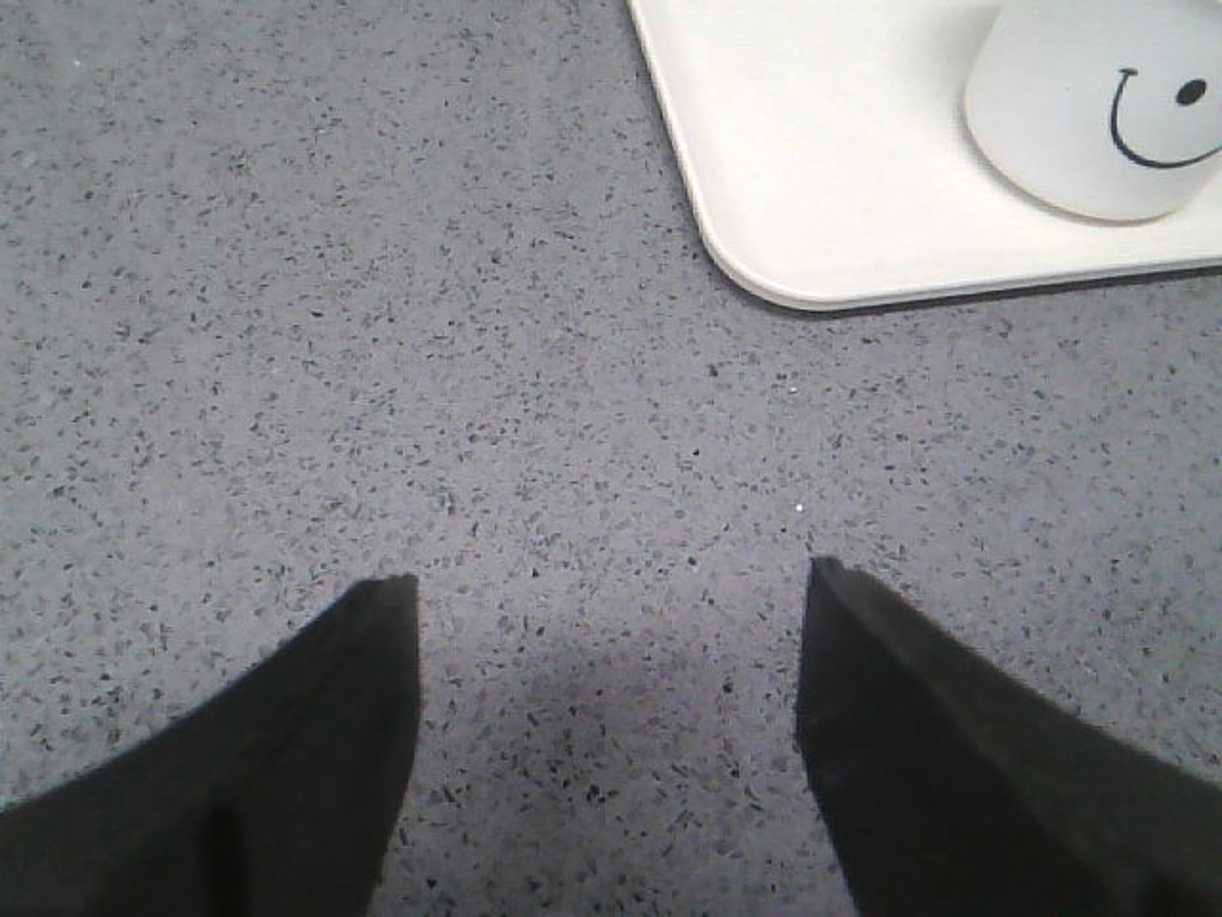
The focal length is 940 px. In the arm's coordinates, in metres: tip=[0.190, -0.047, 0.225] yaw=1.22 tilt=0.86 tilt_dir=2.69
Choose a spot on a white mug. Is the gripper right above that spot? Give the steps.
White mug: pixel (1093, 100)
Where the gripper would land: (533, 796)
Error right in the image ≈ 0.153 m
Error up in the image ≈ 0.198 m
Image right, in the arm's axes = (cos(yaw), sin(yaw)) = (cos(1.22), sin(1.22)) = (0.344, 0.939)
Image up, in the arm's axes = (-sin(yaw), cos(yaw)) = (-0.939, 0.344)
Move = error right × image right + error up × image up = 0.153 × (0.344, 0.939) + 0.198 × (-0.939, 0.344) = (-0.133, 0.212) m
Target = tip + move = (0.190, -0.047) + (-0.133, 0.212) = (0.057, 0.165) m
Length of the move = √((-0.133)² + 0.212²) = 0.250 m
Lined up (within 0.02 m)? 0.250 ≥ 0.02, so no
